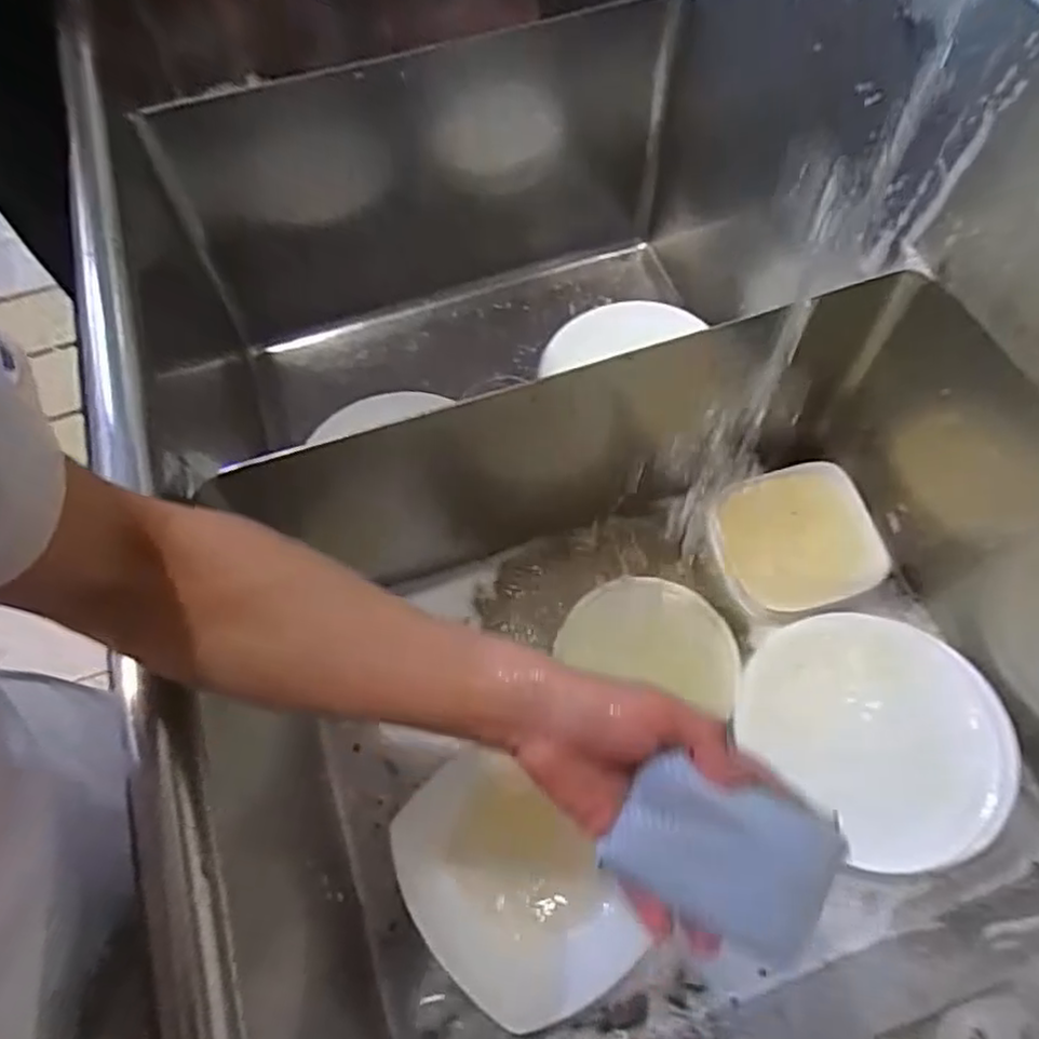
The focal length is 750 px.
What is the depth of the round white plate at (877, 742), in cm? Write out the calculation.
Endpoints: (737, 742), (1018, 742)
True span ≈ 25.8 cm
Span in the image = 1018 - 737 = 281 px
Distance = focal length · true span / span in the image = 750 · 25.8 / 281 = 68.9 cm
